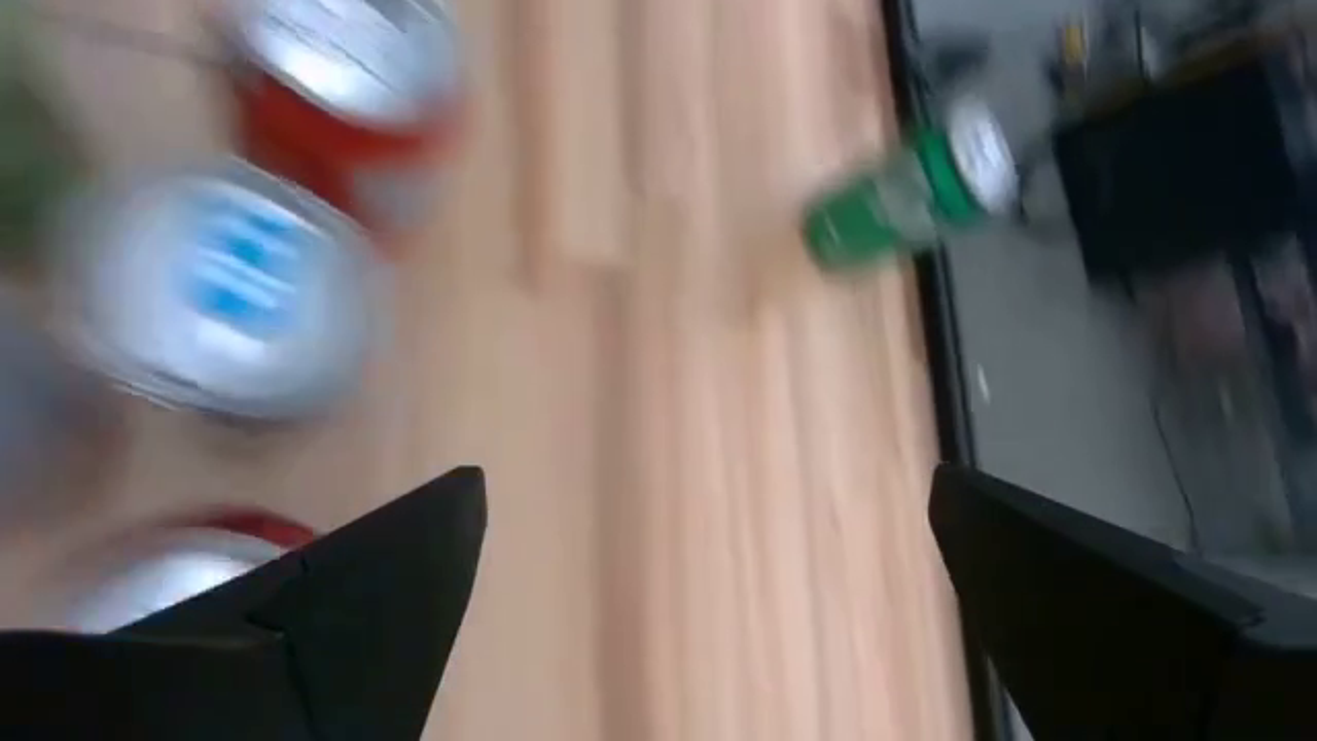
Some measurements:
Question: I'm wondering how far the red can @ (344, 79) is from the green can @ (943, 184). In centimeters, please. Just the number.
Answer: 31.4

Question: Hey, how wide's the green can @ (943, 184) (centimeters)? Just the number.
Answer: 6.0

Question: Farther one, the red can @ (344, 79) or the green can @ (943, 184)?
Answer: green can

